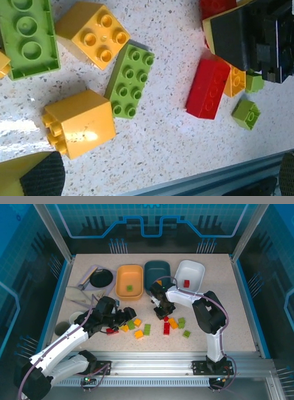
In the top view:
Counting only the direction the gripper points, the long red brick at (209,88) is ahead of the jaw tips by 18.8 cm.
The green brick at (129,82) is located 14.9 cm from the end effector's fingertips.
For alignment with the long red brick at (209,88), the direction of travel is right.
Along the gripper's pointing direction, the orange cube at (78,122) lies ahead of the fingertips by 8.0 cm.
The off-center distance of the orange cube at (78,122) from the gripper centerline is 6.4 cm to the left.
